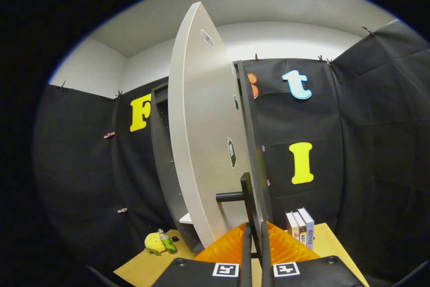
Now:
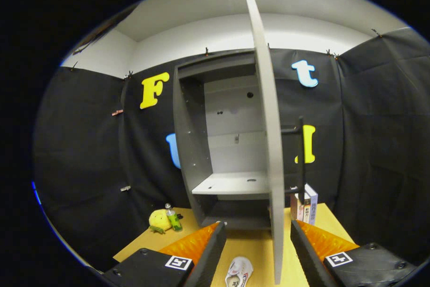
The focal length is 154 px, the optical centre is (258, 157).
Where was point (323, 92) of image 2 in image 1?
[318, 104]
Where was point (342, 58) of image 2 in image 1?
[335, 63]
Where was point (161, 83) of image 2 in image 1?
[148, 104]
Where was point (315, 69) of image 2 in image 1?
[308, 79]
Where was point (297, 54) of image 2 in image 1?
[287, 64]
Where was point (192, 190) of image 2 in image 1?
[179, 220]
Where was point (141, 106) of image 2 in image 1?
[131, 129]
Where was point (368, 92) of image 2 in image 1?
[366, 99]
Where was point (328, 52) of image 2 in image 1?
[320, 58]
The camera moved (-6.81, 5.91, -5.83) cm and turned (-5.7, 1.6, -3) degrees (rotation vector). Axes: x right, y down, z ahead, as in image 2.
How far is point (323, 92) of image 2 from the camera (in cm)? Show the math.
Same point in image 1: (318, 104)
Lens distortion: too large to triangulate
Depth by eye ≈ 96.3 cm
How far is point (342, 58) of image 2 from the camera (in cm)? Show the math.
Same point in image 1: (335, 63)
Lens distortion: too large to triangulate
Depth by eye ≈ 85.4 cm
